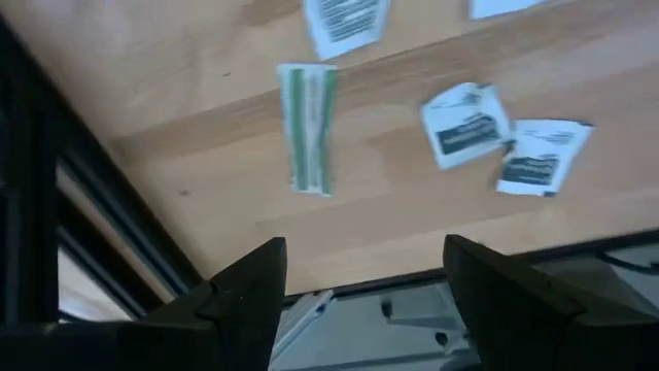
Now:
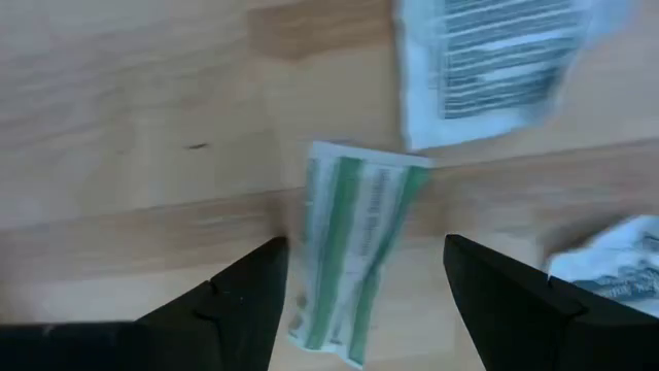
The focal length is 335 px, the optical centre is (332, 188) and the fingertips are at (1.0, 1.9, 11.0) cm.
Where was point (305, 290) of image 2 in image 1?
[292, 149]
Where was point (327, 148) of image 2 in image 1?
[285, 66]
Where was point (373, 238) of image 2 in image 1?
[320, 113]
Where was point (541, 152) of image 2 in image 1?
[392, 53]
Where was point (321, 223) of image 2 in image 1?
[290, 107]
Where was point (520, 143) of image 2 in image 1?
[379, 50]
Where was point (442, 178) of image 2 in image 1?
[345, 75]
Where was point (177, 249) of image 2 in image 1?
[228, 131]
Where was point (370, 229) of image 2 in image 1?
[314, 107]
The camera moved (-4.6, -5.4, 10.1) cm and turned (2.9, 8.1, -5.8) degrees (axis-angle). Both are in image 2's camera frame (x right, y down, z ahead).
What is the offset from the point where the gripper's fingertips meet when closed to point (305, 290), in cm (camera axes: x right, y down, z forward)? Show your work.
Match in image 1: (292, 149)
Lens distortion: small
With the camera's turn undone = (292, 149) rotated by (-2.9, -8.1, 5.8) degrees = (247, 159)
Parallax in y = 159 − 290 = -131 px
Pixels from centre = 159 − 188 = -29 px
Depth = (focal length × move down − pixels from centre × move ahead) / parallax = (335 × (-5.4) − (-29) × 10.1) / (-131) = (-1809 − (-292.9)) / (-131) = -1516.1 / (-131) = 11.6 cm
Right of the camera = (x − centre x) × depth / focal length = (305 − 332) × 11.6 / 335 = -0.9 cm
Down from the camera = (y − centre y) × depth / focal length = (290 − 188) × 11.6 / 335 = 3.5 cm
Offset = (right, down, depth) − fingertips = (-0.9, 3.5, 11.6) − (1.0, 1.9, 11.0) = (-1.9, 1.6, 0.6) cm
Between the fingers? maybe
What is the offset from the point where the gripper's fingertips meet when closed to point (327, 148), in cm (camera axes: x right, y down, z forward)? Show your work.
Match in image 1: (285, 66)
Lens distortion: small
With the camera's turn undone = (285, 66) rotated by (-2.9, -8.1, 5.8) degrees = (249, 75)
Parallax in x = 249 − 327 = -78 px
Pixels from centre = 249 − 332 = -83 px
Depth = (focal length × move right − pixels from centre × move ahead) / parallax = (335 × (-4.6) − (-83) × 10.1) / (-78) = (-1541 − (-838.3)) / (-78) = -702.7 / (-78) = 9.0 cm
Right of the camera = (x − centre x) × depth / focal length = (327 − 332) × 9.0 / 335 = -0.1 cm
Down from the camera = (y − centre y) × depth / focal length = (148 − 188) × 9.0 / 335 = -1.1 cm
Offset = (right, down, depth) − fingertips = (-0.1, -1.1, 9.0) − (1.0, 1.9, 11.0) = (-1.1, -3.0, -2.0) cm
Between the fingers? no
